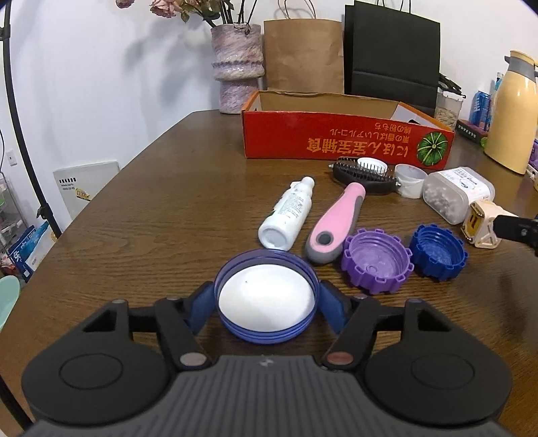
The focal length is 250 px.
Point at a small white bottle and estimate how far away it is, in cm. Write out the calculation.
Pixel: (279, 231)
Edges: (275, 205), (304, 220)
Span in pixels = √((304 - 275)² + (220 - 205)²) = 33 px
Physical span ≈ 2.6 cm
Depth = focal length · physical span / span in pixels = 250 · 2.6 / 33 = 19.7 cm
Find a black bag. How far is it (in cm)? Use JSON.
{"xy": [391, 47], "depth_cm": 44.9}
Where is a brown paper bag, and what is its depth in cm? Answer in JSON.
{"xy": [303, 49], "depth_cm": 51.7}
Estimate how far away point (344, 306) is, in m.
0.11
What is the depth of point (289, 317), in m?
0.13
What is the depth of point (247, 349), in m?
0.13
